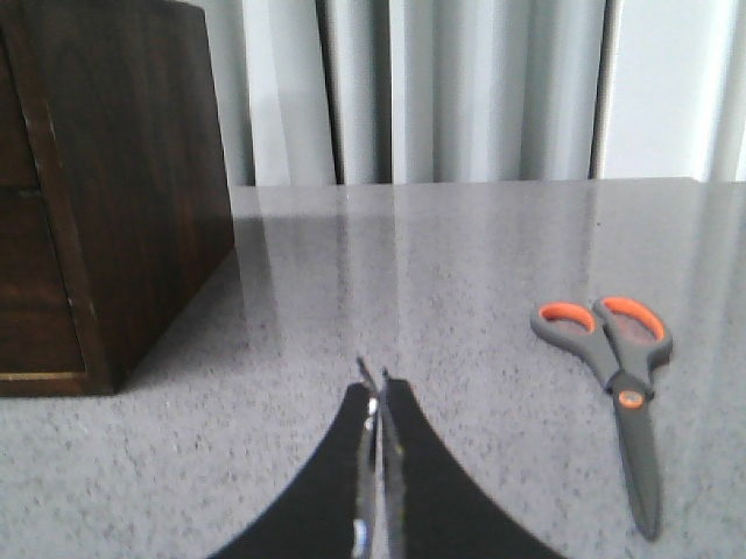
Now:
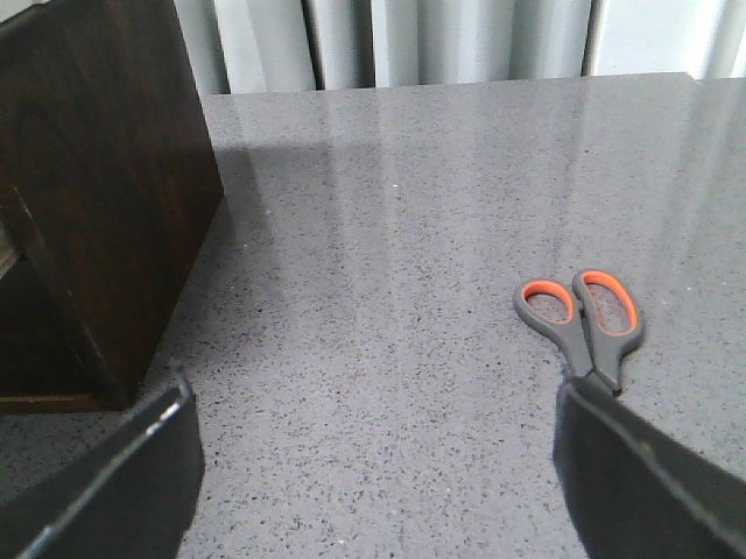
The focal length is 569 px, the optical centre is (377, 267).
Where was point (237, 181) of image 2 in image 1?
[253, 239]
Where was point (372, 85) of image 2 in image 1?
[389, 182]
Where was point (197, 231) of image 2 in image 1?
[208, 264]
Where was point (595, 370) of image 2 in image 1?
[623, 372]
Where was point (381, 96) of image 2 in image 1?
[398, 188]
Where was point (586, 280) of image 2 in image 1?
[608, 305]
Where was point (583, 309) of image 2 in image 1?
[606, 325]
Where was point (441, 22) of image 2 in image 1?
[455, 127]
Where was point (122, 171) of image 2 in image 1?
[144, 161]
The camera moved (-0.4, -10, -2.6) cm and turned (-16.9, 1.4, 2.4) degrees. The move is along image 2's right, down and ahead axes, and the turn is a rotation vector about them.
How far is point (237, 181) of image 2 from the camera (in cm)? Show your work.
Same point in image 1: (253, 239)
Lens distortion: small
With the camera's turn undone = (253, 239) rotated by (16.9, -1.4, -2.4) degrees = (226, 68)
Parallax in y = 68 - 181 = -113 px
Pixels from centre = 68 - 267 = -199 px
Depth = (focal length * move down - pixels from centre * move ahead) / parallax = (569 * (-10) - (-199) * (-2.6)) / (-113) = (-5690 - 517.4) / (-113) = -6207.4 / (-113) = 54.9 cm
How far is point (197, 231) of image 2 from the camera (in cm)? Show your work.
Same point in image 1: (208, 264)
Lens distortion: small
With the camera's turn undone = (208, 264) rotated by (16.9, -1.4, -2.4) degrees = (181, 98)
Parallax in y = 98 - 231 = -133 px
Pixels from centre = 98 - 267 = -169 px
Depth = (focal length * move down - pixels from centre * move ahead) / parallax = (569 * (-10) - (-169) * (-2.6)) / (-133) = (-5690 - 439.4) / (-133) = -6129.4 / (-133) = 46.1 cm
